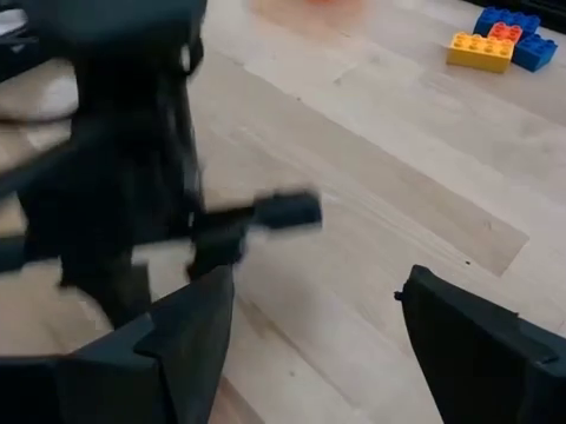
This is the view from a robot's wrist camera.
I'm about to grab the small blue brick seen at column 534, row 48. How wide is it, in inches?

Looks like 1.5in.

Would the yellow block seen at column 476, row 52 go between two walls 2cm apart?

No.

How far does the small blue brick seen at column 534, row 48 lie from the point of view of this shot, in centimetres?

Approximately 40.7cm.

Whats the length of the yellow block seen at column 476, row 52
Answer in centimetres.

Probably 6.3cm.

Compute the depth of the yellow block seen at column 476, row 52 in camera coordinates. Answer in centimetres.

41.2cm, roughly.

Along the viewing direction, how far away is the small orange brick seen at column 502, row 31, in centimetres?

I'd estimate 42.8cm.

